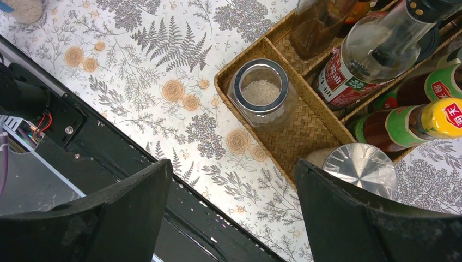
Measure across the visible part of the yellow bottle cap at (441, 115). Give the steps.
Real span ≈ 3.1 cm
Edges: (441, 99), (441, 138)
Span in the image = 138 − 99 = 39 px
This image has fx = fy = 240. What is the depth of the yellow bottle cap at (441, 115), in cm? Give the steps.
Depth = focal length × real span ÷ span in the image = 240 × 3.1 ÷ 39 = 19.1 cm
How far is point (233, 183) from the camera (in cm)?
38.9
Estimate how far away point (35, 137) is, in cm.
44.3
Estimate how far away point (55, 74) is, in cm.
45.1
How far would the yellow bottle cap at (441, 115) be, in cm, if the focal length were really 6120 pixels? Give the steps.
Depth = focal length × real span ÷ span in the image = 6120 × 3.1 ÷ 39 = 486.5 cm
